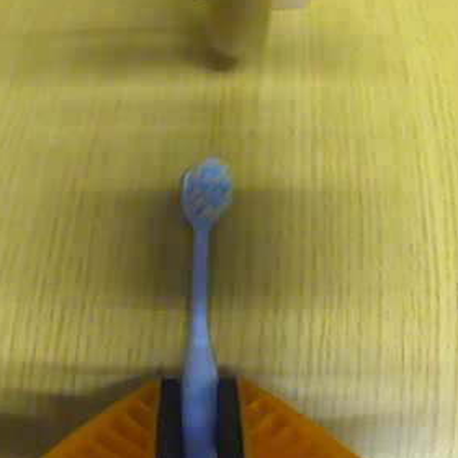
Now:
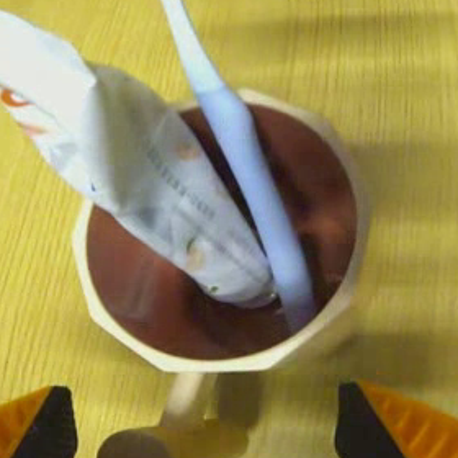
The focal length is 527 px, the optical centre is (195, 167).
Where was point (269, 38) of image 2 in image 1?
out of view
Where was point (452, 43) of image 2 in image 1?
out of view
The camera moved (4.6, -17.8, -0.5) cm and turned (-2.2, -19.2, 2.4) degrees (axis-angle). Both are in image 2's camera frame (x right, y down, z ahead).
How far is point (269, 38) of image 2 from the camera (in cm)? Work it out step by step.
Same point in image 1: out of view, so can't triangulate
Depth by eye ≈ 26.8 cm
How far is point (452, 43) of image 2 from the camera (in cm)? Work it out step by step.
Same point in image 1: out of view, so can't triangulate
Depth by eye ≈ 22.7 cm
